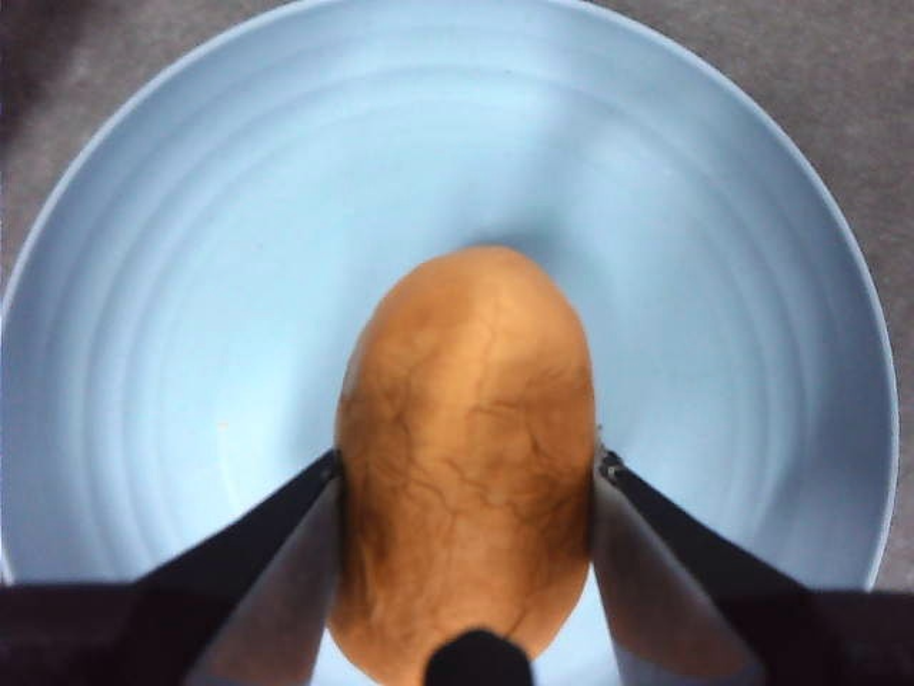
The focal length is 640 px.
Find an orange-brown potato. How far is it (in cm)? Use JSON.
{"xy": [467, 432], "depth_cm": 10.5}
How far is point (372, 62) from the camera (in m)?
0.147
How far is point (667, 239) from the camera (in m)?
0.158
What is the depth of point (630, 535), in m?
0.103
